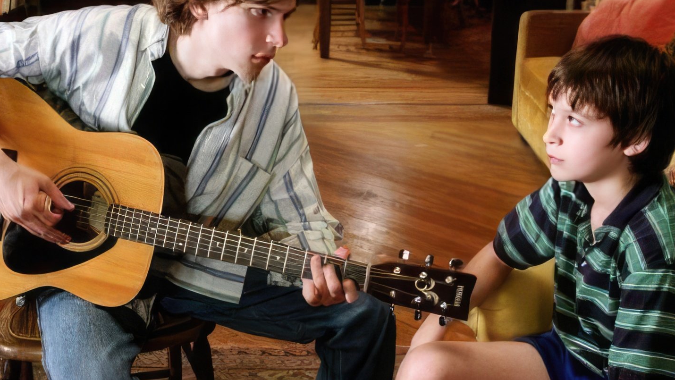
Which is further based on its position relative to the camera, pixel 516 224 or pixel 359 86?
pixel 359 86

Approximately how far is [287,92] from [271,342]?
989 mm

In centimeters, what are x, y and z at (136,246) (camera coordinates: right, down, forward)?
(-36, 10, 137)

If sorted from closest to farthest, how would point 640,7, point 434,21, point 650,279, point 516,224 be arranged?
point 650,279
point 516,224
point 640,7
point 434,21

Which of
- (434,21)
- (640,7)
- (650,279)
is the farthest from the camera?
(434,21)

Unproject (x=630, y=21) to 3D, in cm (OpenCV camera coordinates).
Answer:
(123, -71, 332)

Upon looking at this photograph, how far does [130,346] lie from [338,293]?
367 millimetres

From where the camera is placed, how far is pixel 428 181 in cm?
365

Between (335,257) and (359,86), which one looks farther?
(359,86)

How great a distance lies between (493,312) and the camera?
1498 millimetres

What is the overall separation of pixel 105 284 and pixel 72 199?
17cm

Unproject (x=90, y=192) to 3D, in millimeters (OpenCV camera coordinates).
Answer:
(-441, 5, 1384)

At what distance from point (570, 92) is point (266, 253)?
1.84 ft

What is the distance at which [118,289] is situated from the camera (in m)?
1.35

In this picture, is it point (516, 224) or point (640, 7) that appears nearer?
point (516, 224)

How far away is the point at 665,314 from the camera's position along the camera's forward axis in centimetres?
118

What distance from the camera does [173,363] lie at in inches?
68.1

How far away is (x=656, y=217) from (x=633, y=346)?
21cm

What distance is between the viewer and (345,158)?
3902 mm

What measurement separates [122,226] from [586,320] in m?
0.81

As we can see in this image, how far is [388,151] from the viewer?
4.01 metres

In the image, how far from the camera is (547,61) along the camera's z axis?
3790mm

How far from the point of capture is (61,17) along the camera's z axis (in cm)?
143
